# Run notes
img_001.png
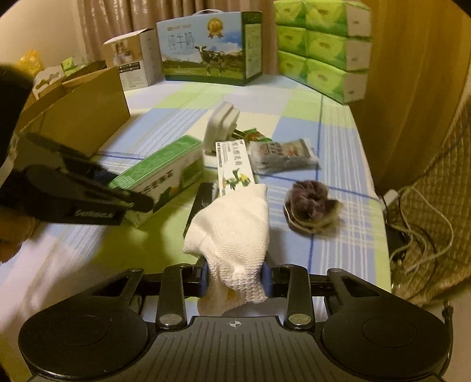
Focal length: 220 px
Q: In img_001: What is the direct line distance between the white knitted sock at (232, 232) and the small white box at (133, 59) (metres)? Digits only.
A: 0.641
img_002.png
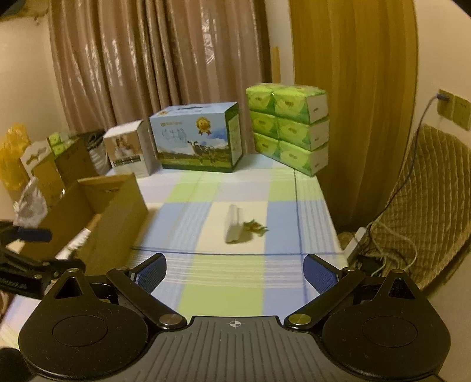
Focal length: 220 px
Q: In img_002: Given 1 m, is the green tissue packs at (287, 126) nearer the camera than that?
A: Yes.
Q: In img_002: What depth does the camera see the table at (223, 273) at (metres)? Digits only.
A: 0.408
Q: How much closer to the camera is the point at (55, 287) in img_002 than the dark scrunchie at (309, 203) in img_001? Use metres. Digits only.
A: 0.146
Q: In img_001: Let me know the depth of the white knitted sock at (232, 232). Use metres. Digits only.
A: 0.131
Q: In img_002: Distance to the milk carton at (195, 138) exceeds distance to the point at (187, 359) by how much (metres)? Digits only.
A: 0.615
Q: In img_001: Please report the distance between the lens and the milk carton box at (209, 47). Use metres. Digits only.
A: 0.453
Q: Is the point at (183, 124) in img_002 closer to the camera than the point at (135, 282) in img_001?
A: No.
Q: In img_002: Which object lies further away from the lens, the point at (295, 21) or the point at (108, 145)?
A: point at (108, 145)
